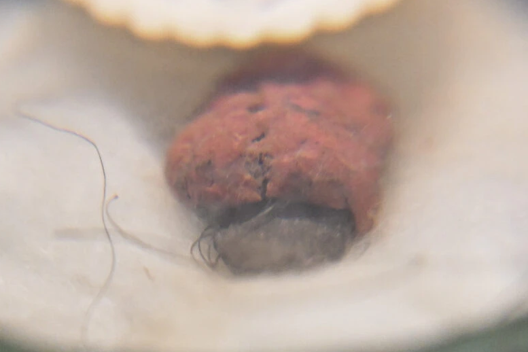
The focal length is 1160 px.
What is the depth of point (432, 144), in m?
0.105
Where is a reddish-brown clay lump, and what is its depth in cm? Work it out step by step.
Pixel: (286, 141)
Edges: (168, 149), (392, 134)
Apparent size = √((392 - 168)² + (149 - 134)²) = 225 px
Real size ≈ 2.1 cm
Depth = focal length · real size / apparent size = 1160 · 2.1 / 225 = 10.8 cm
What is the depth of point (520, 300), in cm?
8.3
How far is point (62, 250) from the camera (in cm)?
9.6
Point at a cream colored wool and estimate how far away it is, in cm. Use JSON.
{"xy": [39, 253], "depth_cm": 9.5}
